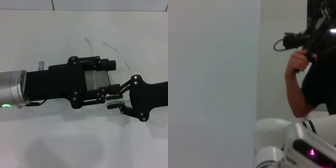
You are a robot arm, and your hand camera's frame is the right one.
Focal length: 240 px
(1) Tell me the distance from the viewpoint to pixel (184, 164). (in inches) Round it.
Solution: 30 in or so.
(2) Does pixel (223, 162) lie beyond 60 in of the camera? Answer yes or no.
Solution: no
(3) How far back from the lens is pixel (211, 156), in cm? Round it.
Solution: 77 cm.
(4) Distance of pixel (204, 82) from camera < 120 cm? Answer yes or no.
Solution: yes
